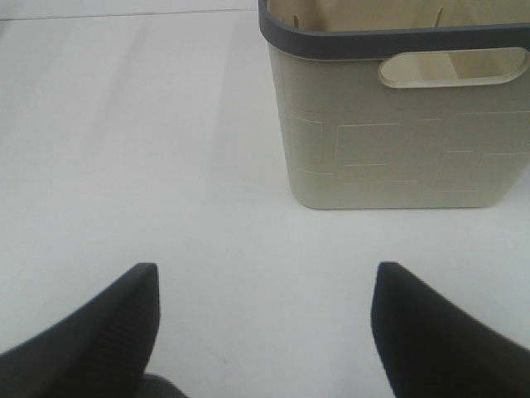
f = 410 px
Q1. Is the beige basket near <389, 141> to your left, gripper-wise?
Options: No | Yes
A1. No

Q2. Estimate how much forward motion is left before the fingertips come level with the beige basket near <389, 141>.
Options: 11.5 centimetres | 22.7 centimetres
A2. 22.7 centimetres

